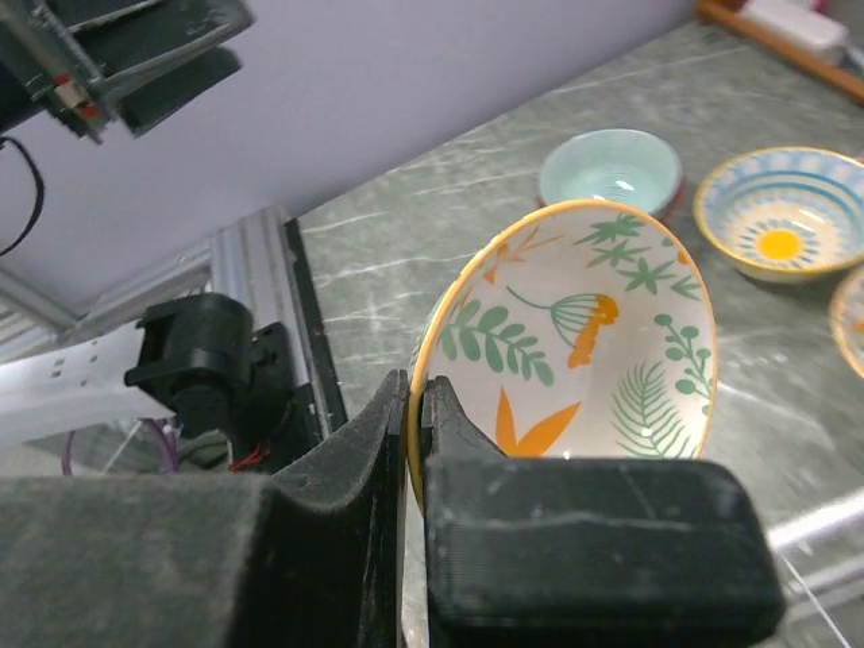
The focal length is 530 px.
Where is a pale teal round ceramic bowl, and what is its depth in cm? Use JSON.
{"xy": [623, 165], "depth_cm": 45.4}
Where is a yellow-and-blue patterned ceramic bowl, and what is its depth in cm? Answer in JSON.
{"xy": [780, 208], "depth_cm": 42.7}
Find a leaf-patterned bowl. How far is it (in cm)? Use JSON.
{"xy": [571, 338], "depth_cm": 18.8}
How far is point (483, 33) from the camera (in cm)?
58.0
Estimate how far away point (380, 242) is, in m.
0.571
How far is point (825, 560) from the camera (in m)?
0.309
